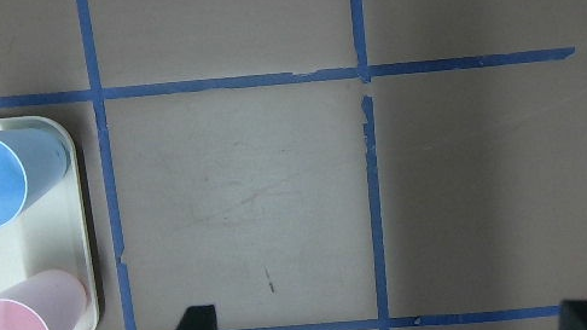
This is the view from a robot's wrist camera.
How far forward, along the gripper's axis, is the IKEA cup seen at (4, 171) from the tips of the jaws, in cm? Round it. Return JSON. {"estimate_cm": 31}
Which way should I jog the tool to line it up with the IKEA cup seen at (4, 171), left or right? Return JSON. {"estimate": "left"}
